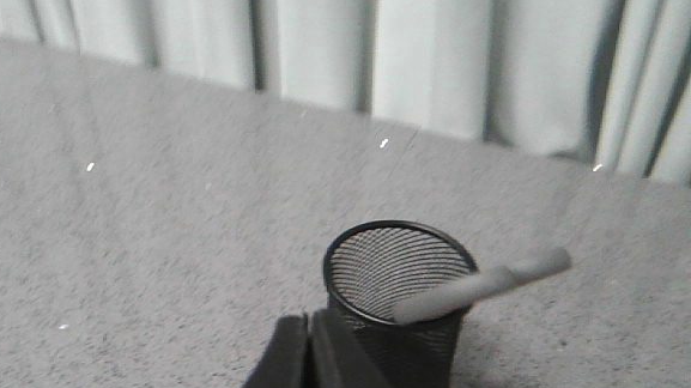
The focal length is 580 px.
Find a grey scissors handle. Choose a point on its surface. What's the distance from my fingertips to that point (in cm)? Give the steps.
Where the fingertips would meet: at (315, 356), depth ≈ 11.7 cm
Grey scissors handle: at (483, 285), depth ≈ 23.3 cm
Forward = object depth - fingertip depth = 23.3 - 11.7 = 11.6 cm
Right of the fingertips ≈ 6.7 cm
Down from the fingertips ≈ 0.3 cm
Straight-line distance = √(forward² + right² + down²) = √(11.6² + 6.7² + 0.3²) = 13.4 cm
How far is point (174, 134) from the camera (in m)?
0.645
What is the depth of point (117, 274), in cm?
46.5
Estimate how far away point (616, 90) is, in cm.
58.1
